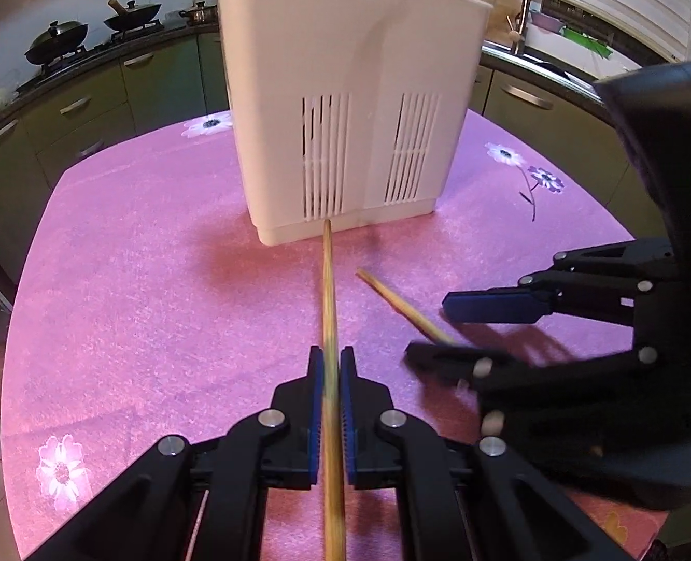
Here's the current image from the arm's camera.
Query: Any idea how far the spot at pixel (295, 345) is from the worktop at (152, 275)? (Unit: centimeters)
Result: 10.7 cm
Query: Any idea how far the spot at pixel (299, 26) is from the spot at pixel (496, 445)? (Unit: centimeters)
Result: 16.1 cm
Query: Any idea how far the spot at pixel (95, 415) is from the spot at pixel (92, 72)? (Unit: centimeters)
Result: 139.8 cm
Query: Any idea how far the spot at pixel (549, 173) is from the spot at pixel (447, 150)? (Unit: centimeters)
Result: 22.6 cm
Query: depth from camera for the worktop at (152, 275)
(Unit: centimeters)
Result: 17.8 cm
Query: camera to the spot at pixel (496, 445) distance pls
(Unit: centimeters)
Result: 6.7 cm
